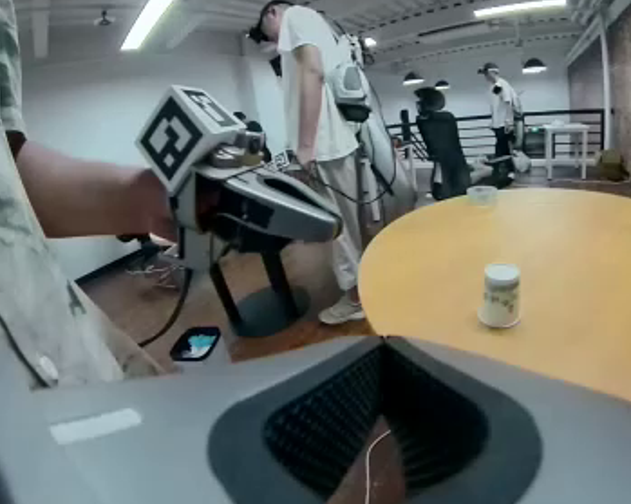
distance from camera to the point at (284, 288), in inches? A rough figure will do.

68 in.

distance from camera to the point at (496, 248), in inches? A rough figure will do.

22 in.

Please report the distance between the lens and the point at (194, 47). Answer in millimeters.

3390 mm.

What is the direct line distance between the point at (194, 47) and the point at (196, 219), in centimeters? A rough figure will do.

464 cm.

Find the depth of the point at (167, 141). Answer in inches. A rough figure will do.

8 in.

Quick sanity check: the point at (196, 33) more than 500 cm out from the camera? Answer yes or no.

No.

